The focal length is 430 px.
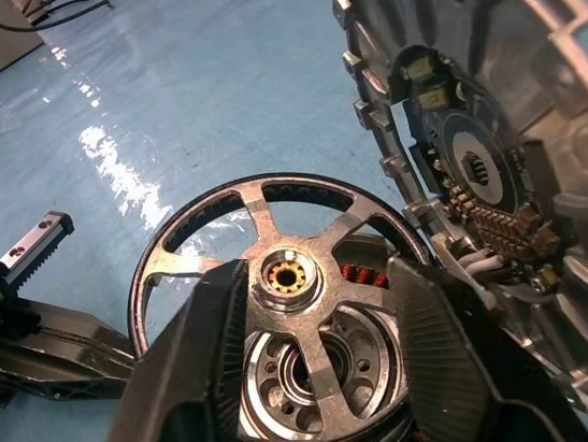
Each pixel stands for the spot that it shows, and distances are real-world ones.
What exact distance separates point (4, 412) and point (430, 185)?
0.692ft

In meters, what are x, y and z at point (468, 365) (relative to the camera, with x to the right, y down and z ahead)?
(0.026, 0.022, 0.065)

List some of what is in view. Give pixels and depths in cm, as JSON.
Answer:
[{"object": "lid", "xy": [489, 161], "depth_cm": 8.2}, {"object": "rotor", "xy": [276, 279], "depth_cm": 10.5}]

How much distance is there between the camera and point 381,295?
4.37 inches

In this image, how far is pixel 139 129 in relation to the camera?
329mm

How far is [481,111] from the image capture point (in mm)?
76

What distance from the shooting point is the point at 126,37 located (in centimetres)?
48.5

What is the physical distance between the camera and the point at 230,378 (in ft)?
0.220

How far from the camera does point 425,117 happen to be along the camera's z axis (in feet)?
0.319

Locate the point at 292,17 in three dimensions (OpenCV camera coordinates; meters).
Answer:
(-0.001, -0.177, 0.370)

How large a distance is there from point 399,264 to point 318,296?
22mm

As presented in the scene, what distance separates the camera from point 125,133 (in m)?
0.333

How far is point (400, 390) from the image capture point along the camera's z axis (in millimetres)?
106

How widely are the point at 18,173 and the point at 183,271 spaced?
325mm

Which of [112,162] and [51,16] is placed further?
[51,16]

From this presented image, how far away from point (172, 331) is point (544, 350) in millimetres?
76

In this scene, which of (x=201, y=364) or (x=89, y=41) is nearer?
(x=201, y=364)

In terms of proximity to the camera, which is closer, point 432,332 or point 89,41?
point 432,332
